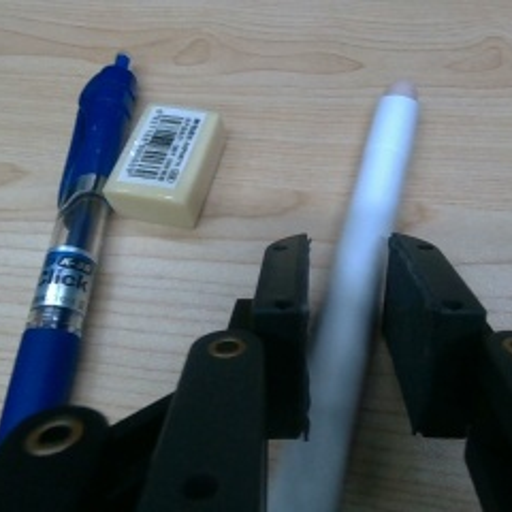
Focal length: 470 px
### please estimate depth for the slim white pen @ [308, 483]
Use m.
About 0.077 metres.

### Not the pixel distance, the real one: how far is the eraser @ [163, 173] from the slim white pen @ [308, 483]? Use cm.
About 8.0 centimetres.

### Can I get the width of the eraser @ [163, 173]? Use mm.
About 24 millimetres.

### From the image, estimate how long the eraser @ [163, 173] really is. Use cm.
About 3.3 centimetres.

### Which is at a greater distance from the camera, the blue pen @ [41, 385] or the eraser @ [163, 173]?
The eraser.

